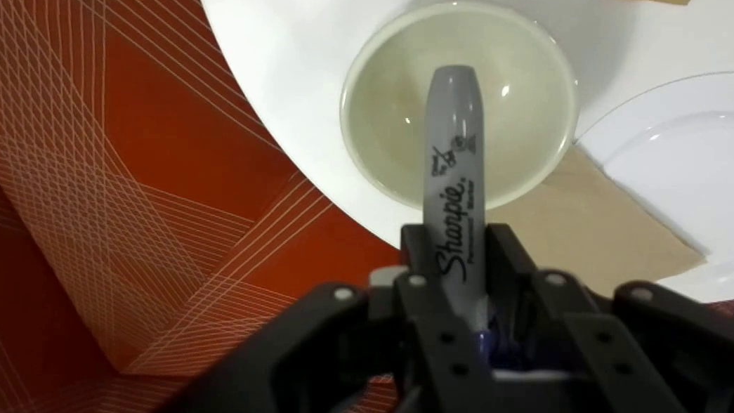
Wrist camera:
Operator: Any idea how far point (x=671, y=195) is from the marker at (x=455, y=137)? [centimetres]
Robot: about 28 cm
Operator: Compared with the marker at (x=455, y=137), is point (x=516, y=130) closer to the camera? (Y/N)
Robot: N
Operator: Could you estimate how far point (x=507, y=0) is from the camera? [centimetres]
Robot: about 30 cm
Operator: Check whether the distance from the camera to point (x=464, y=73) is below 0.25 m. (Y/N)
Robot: Y
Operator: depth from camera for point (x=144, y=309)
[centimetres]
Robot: about 88 cm
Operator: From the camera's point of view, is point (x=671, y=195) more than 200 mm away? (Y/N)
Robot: Y
